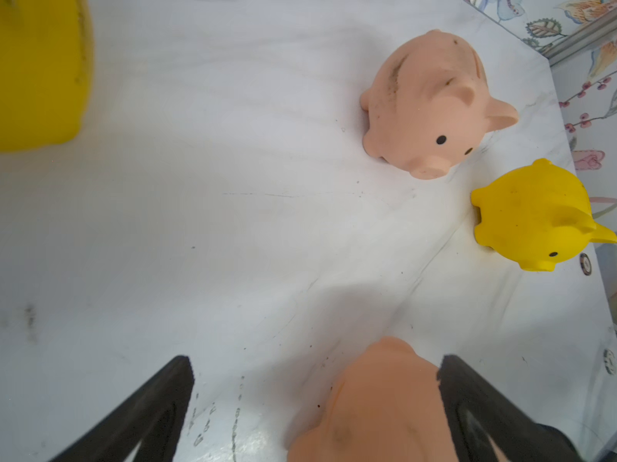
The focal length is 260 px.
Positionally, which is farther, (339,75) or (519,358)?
(519,358)

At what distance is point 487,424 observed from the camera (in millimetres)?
72

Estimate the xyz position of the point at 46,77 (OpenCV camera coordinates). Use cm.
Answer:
(-10.8, -5.9, 10.9)

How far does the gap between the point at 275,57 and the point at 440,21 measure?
309 millimetres

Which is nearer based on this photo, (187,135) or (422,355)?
(187,135)

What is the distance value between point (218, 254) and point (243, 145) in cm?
8.3

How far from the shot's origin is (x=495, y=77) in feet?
1.431

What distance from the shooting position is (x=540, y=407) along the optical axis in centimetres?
33.7

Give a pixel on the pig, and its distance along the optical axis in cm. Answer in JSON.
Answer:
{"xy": [383, 407], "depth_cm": 14.8}

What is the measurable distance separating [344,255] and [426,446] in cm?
13.4

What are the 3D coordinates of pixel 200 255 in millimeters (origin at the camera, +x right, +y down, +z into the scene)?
(-74, 16, 182)

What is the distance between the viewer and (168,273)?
0.172 meters

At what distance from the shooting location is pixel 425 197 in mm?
298

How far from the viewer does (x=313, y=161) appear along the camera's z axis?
236 millimetres

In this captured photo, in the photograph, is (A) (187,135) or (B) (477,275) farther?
(B) (477,275)

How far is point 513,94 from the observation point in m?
0.459

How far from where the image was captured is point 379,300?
24.5 cm

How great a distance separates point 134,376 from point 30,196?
0.111m
